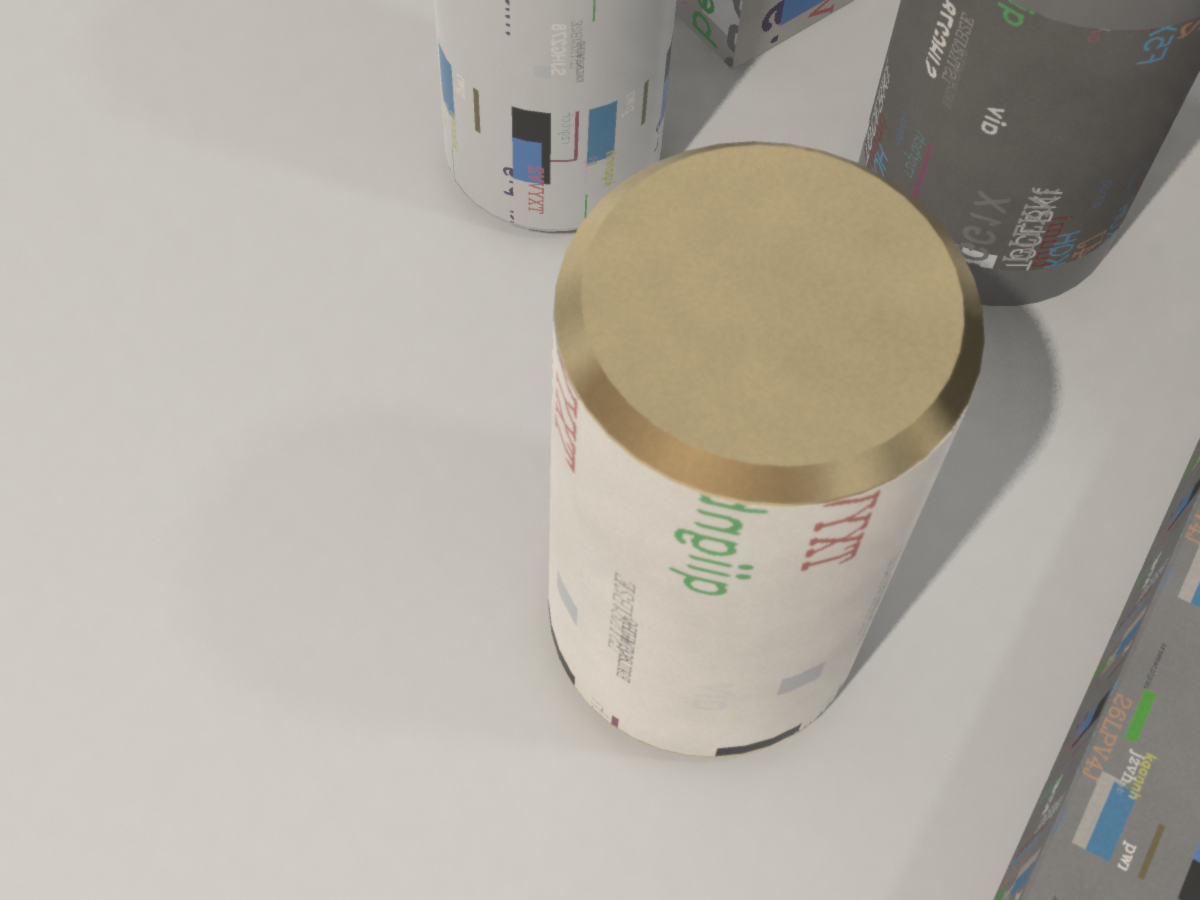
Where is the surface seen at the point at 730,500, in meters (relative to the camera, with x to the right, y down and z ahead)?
(0.019, 0.007, 0.244)

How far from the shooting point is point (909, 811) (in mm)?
343

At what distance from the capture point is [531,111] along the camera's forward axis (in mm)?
367

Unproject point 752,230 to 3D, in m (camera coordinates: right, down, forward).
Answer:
(0.024, -0.034, 0.261)

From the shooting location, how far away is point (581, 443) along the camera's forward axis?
0.856ft

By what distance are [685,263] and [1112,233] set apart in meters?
0.174

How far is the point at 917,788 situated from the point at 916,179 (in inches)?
5.29

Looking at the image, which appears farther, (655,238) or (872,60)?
(872,60)

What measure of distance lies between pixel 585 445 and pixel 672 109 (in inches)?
7.52

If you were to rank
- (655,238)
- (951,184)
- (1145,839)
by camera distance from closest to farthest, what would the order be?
(655,238), (1145,839), (951,184)

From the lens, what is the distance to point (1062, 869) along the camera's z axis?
29.9 cm

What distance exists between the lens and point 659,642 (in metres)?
0.297

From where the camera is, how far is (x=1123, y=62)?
328mm

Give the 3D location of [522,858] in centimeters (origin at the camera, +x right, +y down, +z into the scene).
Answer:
(-1.5, 8.1, 33.6)

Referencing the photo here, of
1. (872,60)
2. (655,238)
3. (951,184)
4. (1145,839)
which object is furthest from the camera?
(872,60)

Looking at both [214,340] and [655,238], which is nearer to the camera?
[655,238]

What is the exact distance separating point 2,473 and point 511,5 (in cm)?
15.2

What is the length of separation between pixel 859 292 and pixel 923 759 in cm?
13.0

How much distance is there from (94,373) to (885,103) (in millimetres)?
190

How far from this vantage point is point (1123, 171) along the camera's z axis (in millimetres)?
365

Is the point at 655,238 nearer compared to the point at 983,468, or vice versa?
the point at 655,238

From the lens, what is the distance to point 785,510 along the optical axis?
0.245 metres

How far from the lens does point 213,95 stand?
0.426m
